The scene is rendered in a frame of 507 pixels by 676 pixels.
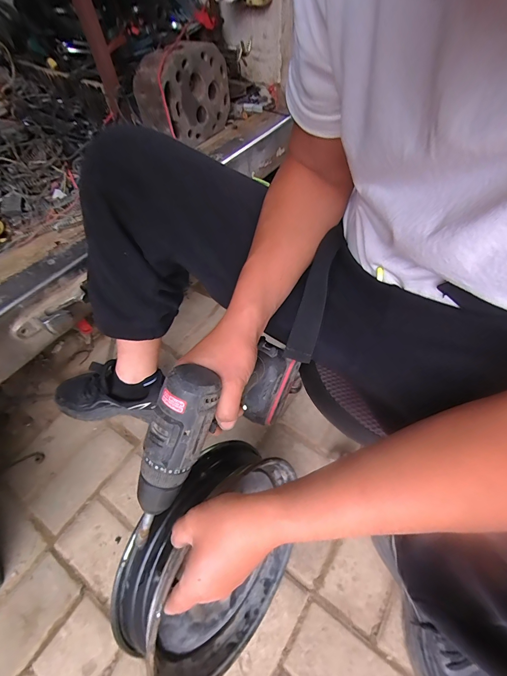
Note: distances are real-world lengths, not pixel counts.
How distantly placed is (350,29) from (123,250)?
13.08 inches

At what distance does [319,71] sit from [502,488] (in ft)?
1.042

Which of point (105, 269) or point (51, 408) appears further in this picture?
point (51, 408)

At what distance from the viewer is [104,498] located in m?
0.574

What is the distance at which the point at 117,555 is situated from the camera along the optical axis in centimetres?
51.8

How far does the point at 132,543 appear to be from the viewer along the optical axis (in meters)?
0.327

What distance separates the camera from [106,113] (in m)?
0.687

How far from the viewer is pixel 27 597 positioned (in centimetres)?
49.5

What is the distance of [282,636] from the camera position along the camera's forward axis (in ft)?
1.508

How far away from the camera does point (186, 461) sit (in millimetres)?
276

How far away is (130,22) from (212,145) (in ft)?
1.205

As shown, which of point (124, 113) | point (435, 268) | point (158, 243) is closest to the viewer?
point (435, 268)

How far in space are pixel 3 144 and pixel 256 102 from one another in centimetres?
57.8

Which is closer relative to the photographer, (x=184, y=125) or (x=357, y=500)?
(x=357, y=500)

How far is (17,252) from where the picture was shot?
1.645 ft

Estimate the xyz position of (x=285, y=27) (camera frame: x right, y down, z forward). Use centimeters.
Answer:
(7.5, -72.0, 72.3)

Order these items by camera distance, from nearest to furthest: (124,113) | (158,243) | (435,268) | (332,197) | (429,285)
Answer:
(435,268) < (429,285) < (332,197) < (158,243) < (124,113)

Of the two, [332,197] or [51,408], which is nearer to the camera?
[332,197]

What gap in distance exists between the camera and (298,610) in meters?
0.476

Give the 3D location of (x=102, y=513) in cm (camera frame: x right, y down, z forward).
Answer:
(-27.0, 31.4, 55.8)

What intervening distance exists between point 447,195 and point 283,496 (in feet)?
0.853

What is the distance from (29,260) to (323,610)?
707 mm

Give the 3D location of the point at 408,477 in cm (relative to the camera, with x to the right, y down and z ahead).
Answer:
(11.0, 9.8, 22.1)
